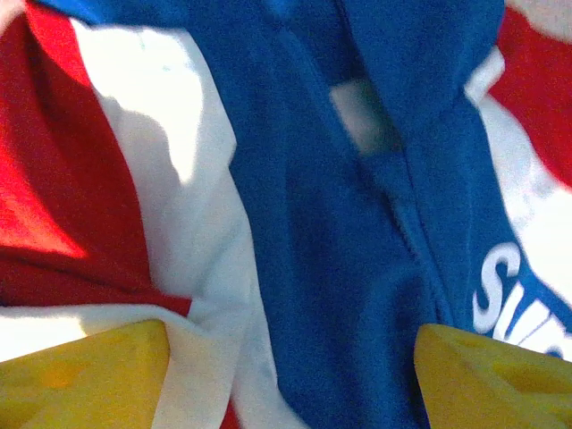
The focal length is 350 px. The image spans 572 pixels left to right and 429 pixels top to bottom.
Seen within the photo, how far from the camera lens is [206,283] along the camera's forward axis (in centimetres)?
9.6

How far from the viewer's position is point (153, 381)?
0.283 ft

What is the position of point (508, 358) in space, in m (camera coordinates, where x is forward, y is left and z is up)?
(0.071, -0.046, -0.030)

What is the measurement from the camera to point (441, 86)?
0.511 feet

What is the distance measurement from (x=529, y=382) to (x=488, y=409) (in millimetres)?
17

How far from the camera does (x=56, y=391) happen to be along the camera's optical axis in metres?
0.060

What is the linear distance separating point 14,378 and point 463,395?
0.086 metres

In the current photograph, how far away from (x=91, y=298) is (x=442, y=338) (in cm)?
8.4

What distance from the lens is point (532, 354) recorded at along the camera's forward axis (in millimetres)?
72

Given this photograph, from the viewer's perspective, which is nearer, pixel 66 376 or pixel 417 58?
pixel 66 376

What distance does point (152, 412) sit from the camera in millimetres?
86

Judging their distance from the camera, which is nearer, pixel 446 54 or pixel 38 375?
pixel 38 375

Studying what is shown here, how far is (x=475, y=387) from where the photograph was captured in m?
0.065

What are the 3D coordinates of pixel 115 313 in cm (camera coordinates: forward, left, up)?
(8.2, 4.0, -2.4)

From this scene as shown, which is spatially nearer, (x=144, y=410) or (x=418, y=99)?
(x=144, y=410)

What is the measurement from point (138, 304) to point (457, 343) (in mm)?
76

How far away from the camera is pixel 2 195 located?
84mm
